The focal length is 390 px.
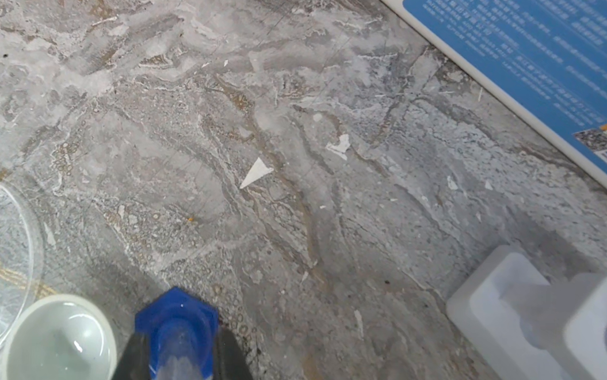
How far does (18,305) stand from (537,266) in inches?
10.21

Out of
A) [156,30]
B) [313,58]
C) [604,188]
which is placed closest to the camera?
[156,30]

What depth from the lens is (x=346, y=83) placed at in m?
0.233

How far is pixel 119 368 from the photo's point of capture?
77mm

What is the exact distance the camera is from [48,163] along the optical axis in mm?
175

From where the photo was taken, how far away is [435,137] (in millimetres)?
243

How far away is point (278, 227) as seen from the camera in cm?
20.9

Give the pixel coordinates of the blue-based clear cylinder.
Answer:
[176,318]

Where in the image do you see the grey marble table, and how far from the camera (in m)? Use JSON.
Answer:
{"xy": [133, 62], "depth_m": 0.197}

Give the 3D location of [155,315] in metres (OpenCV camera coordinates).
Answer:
(-0.068, 0.055, 0.176)

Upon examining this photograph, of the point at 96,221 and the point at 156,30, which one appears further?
the point at 156,30

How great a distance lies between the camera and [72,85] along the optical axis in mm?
184

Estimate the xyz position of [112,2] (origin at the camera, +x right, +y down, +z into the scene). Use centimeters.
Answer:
(-11.0, -10.3, 19.7)

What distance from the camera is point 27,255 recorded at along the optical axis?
16.7 cm

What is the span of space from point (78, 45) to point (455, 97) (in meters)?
0.218

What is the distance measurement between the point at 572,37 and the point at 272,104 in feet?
0.414

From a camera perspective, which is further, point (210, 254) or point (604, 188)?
point (604, 188)

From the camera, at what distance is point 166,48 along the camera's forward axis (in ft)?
0.668

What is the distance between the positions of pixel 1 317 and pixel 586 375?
0.784ft
